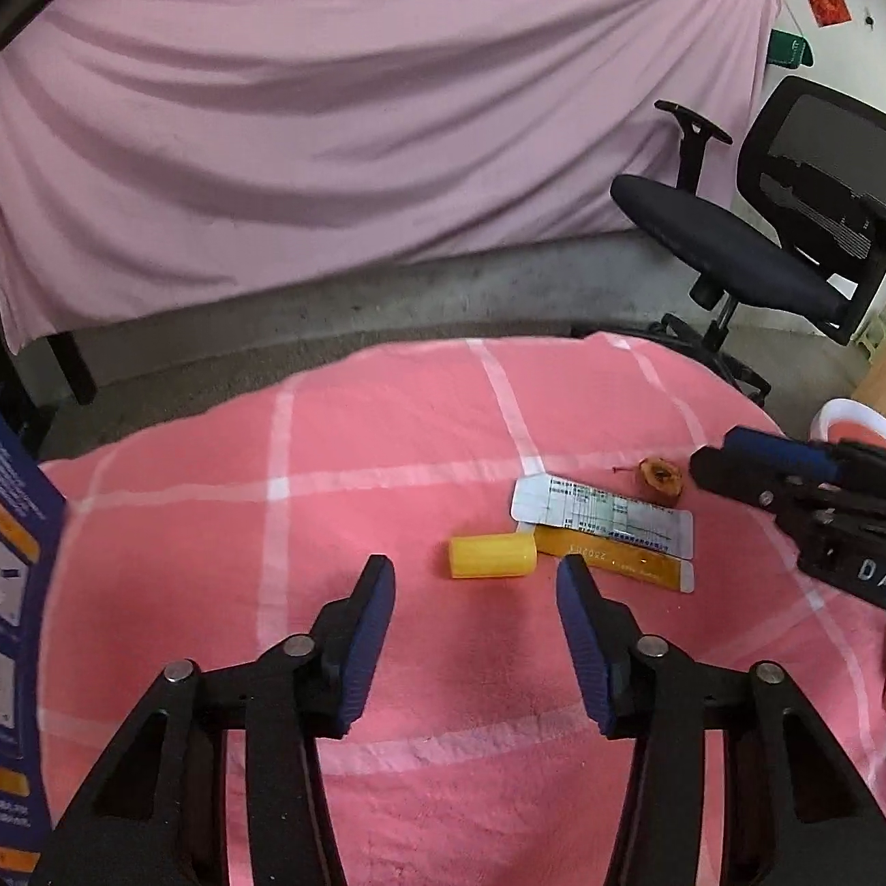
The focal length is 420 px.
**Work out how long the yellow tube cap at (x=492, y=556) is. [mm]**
30 mm

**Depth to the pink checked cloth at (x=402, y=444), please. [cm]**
17.5 cm

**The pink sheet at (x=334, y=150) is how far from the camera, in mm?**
592 mm

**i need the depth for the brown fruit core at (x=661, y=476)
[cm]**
17.9 cm

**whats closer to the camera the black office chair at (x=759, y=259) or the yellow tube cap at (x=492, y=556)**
the yellow tube cap

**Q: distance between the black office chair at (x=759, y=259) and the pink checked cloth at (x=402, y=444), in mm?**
630 mm

